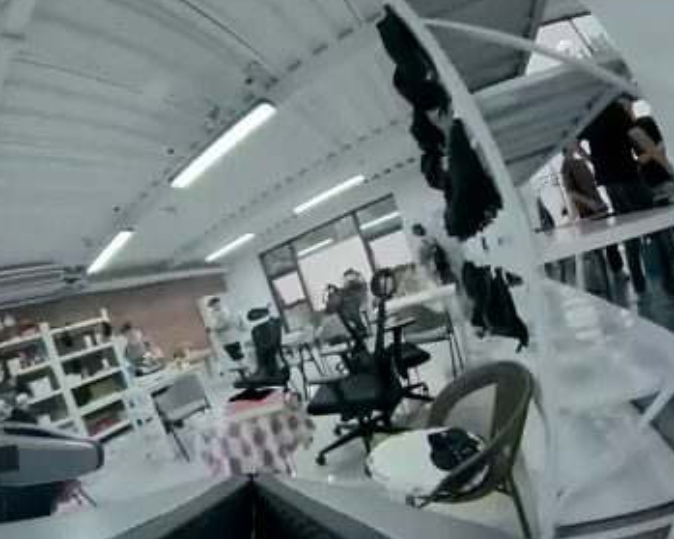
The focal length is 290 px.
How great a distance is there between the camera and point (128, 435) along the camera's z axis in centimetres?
290.3

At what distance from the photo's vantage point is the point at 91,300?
3.568 meters

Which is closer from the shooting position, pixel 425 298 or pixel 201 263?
pixel 425 298

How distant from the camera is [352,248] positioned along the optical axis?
501.2 cm

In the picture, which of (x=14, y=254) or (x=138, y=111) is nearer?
(x=138, y=111)

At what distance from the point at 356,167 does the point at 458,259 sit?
6.839ft

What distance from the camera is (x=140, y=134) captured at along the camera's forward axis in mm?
2103

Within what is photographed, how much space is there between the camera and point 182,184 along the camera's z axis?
252.6cm

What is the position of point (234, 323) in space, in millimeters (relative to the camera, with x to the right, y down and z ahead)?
(-1625, 844, 4449)

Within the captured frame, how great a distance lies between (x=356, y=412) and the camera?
1.567m

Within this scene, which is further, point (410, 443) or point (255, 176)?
point (255, 176)

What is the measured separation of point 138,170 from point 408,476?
3.267 m

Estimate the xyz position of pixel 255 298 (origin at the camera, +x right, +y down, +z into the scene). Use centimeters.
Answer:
(-138.0, 47.8, 491.1)

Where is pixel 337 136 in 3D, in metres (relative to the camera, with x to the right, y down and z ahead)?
(0.046, -1.703, 3.782)

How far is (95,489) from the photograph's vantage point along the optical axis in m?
1.569

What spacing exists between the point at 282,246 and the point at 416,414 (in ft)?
12.894

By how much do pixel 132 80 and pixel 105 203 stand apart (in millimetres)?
1715

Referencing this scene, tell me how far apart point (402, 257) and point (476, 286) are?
3.865 metres

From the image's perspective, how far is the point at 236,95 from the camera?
230.3 cm

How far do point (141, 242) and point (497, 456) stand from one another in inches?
192.68

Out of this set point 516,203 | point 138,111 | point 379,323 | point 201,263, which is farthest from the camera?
point 201,263

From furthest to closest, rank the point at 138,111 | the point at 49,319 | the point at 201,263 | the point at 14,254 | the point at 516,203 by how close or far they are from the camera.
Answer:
1. the point at 201,263
2. the point at 49,319
3. the point at 14,254
4. the point at 138,111
5. the point at 516,203

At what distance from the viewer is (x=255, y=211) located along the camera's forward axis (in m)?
4.581
